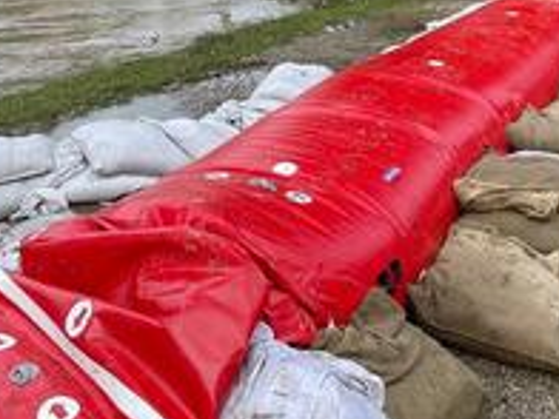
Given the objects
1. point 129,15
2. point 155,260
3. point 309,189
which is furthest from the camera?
point 129,15

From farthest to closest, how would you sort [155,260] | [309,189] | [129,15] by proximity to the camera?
[129,15], [309,189], [155,260]

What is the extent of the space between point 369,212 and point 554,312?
609mm

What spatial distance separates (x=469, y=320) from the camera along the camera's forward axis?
2738 millimetres

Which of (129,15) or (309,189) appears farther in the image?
(129,15)

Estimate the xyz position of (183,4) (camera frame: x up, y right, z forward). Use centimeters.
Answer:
(254, -116, 1146)

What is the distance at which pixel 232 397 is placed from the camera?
1951mm

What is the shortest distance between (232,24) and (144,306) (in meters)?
7.92

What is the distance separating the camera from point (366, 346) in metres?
2.35

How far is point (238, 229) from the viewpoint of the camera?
95.7 inches

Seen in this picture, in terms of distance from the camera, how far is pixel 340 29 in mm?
8117

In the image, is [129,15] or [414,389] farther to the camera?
[129,15]

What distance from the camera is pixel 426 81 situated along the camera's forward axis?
3830 mm

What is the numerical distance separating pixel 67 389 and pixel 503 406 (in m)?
1.26

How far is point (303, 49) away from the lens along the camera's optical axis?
24.2 ft

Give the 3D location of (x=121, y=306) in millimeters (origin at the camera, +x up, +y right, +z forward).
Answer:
(-213, -350, 2122)

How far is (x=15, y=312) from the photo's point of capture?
7.09ft

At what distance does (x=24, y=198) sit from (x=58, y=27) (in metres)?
6.59

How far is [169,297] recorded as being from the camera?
2084 millimetres

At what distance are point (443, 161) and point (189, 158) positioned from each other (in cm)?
127

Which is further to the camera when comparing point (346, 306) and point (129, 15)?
point (129, 15)

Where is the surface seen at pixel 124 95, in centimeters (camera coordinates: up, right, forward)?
(76, -101, 617)

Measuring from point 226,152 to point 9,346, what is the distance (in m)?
1.26
